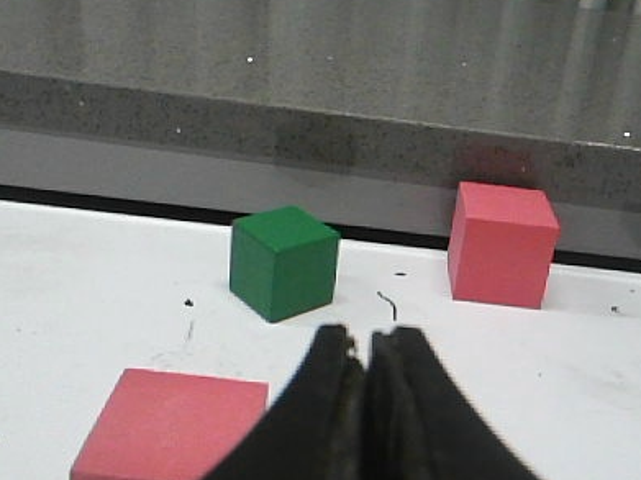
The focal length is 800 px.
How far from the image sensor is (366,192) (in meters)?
0.582

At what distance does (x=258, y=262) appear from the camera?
0.479 m

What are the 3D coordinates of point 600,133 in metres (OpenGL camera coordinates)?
(0.204, 0.077, -0.571)

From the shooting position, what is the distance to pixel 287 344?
46.7 cm

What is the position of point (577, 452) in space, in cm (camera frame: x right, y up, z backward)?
(12.9, -10.7, -40.3)

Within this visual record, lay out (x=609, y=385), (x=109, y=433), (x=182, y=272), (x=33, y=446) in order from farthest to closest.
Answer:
1. (x=182, y=272)
2. (x=609, y=385)
3. (x=33, y=446)
4. (x=109, y=433)

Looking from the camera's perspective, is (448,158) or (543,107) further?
(543,107)

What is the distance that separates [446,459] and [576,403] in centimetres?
38.5

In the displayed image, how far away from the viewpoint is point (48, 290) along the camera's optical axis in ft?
1.642

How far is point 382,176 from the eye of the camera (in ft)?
1.883

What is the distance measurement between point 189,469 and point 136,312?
225 mm

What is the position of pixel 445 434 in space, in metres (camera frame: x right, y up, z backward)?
(0.014, -0.021, -0.088)

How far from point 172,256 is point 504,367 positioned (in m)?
0.231

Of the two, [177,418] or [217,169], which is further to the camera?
[217,169]

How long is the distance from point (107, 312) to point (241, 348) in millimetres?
85

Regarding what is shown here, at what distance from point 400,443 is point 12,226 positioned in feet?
1.721

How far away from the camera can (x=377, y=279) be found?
544mm

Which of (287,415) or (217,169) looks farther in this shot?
(217,169)

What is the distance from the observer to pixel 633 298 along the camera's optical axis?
1.803 feet

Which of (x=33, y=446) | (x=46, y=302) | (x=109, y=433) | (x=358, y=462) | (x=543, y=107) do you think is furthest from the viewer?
(x=543, y=107)

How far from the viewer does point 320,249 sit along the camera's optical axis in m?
0.484

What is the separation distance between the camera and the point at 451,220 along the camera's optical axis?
58.4 cm

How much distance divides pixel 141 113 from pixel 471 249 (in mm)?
248
